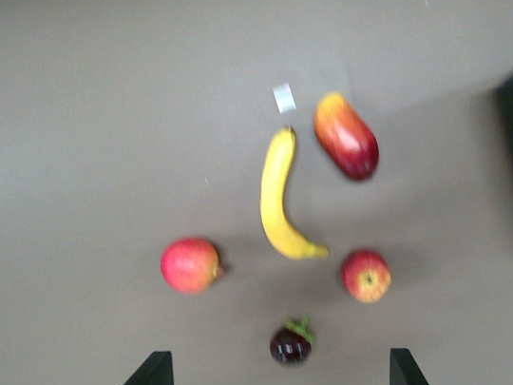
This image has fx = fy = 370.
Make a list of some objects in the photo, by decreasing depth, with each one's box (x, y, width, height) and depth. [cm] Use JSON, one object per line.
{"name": "yellow banana", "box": [260, 126, 69, 134], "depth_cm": 52.0}
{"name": "white paper piece", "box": [273, 83, 23, 31], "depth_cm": 51.2}
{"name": "red apple", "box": [341, 249, 50, 54], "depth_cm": 49.4}
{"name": "red apple", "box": [161, 237, 62, 57], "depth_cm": 48.9}
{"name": "red apple", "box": [314, 92, 65, 89], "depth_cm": 47.1}

